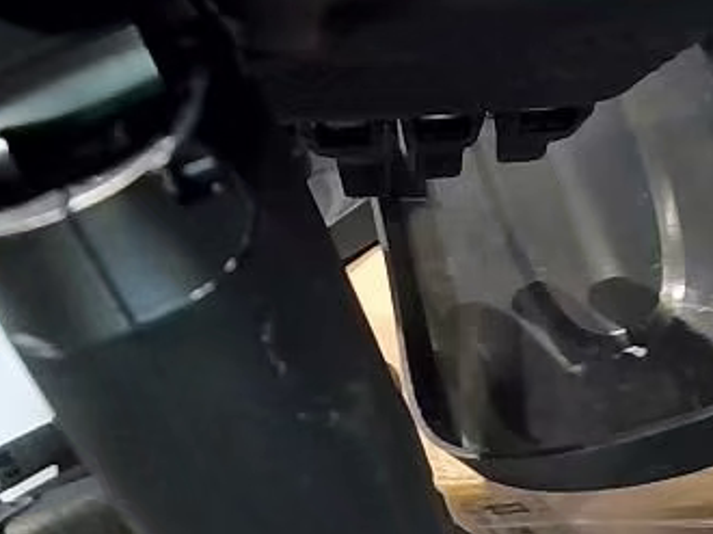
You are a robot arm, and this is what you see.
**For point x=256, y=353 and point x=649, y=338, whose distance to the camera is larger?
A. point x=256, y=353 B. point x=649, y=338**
B

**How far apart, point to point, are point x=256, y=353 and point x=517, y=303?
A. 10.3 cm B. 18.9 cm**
B

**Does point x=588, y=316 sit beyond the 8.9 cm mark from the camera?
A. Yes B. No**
A

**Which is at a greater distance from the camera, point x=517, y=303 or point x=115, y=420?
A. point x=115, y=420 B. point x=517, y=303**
B

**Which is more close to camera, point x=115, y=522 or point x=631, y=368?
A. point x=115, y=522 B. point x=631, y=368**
A

